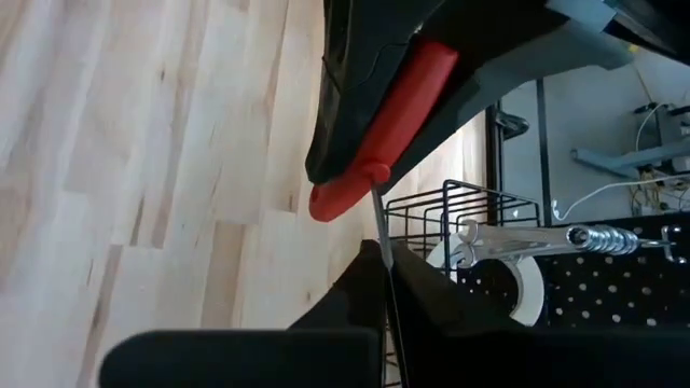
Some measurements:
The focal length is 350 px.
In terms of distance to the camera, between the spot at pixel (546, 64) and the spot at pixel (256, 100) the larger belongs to the spot at pixel (256, 100).
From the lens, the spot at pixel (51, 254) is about 28.9 centimeters away.
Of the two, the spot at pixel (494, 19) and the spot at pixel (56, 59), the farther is the spot at pixel (56, 59).
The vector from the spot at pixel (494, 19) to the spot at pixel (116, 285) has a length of 35.3 centimeters.
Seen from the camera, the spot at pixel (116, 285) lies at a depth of 30.8 centimeters.
